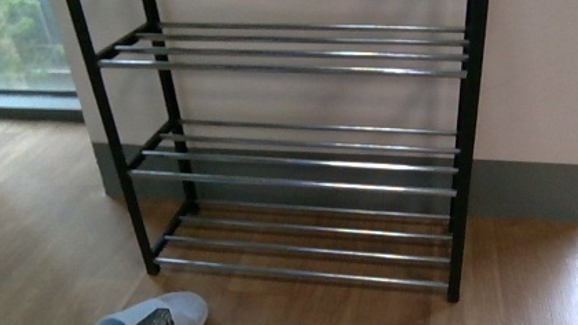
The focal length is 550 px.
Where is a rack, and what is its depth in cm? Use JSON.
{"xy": [296, 226], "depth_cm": 98.2}
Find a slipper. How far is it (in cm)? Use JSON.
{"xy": [186, 307], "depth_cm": 78.9}
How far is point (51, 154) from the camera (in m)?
1.253
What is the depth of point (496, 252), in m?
0.936
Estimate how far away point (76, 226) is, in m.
1.011
